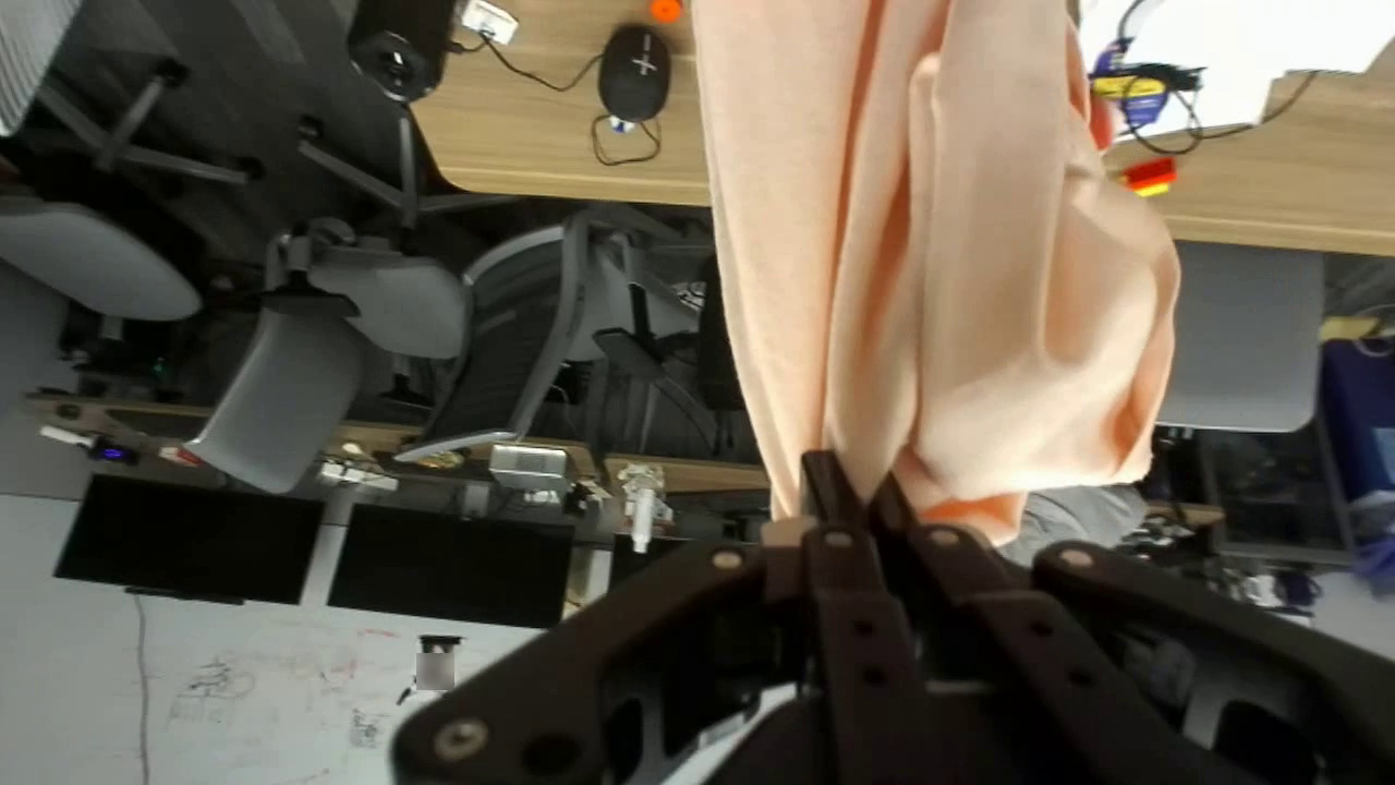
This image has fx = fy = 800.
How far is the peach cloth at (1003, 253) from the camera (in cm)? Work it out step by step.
True span ≈ 9.3 cm
Edge pixels: (723, 286), (1167, 235)
Span in pixels = √((1167 − 723)² + (286 − 235)²) = 447 px
Depth = focal length × true span ÷ span in pixels = 800 × 9.3 ÷ 447 = 16.6 cm
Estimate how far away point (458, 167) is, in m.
1.431
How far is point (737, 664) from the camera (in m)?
0.121
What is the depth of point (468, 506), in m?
3.186
